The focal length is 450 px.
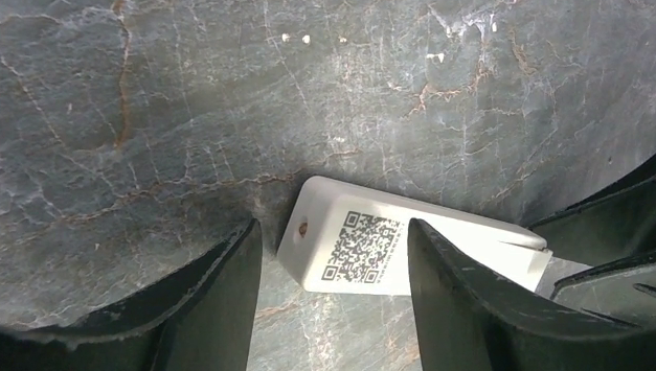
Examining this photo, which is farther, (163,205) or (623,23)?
(623,23)

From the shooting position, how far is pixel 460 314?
0.09 m

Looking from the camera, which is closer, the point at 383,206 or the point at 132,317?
the point at 132,317

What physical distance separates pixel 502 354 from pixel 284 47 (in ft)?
0.34

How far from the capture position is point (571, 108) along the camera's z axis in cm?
23.9

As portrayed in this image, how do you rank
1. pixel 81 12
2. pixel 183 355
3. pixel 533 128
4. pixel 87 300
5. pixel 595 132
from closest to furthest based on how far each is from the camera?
pixel 183 355 → pixel 81 12 → pixel 87 300 → pixel 533 128 → pixel 595 132

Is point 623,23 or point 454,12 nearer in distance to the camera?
point 454,12

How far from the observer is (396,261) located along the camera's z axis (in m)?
0.17

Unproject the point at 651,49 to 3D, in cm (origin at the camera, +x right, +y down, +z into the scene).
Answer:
(19.7, -8.3, 26.7)

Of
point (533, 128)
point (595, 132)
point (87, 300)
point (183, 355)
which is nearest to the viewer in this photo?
point (183, 355)

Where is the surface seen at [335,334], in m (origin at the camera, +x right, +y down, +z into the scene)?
(0.003, 0.064, 0.196)

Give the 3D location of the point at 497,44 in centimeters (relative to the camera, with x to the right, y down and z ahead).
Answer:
(7.2, -6.0, 18.8)

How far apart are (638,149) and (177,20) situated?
321 millimetres

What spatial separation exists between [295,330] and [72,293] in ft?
0.28

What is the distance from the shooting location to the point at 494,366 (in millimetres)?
68

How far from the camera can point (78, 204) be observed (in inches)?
4.70

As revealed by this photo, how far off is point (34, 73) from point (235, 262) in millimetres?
64

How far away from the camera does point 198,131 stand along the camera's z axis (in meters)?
0.13

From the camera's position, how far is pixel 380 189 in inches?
7.06

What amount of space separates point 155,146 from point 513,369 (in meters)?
0.10

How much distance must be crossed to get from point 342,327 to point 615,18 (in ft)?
0.70

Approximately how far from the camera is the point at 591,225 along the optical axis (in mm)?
240

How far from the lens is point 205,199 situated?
13.9cm
